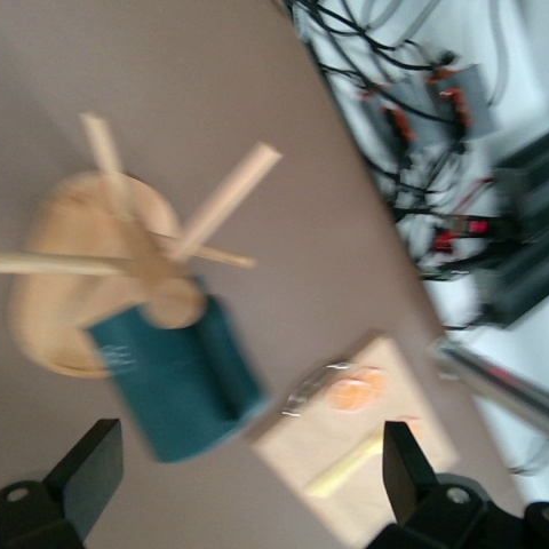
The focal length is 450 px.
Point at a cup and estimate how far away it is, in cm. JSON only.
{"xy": [181, 383], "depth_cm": 24.2}
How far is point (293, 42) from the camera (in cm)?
47.3
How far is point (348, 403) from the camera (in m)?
0.632
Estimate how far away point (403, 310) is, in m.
0.650
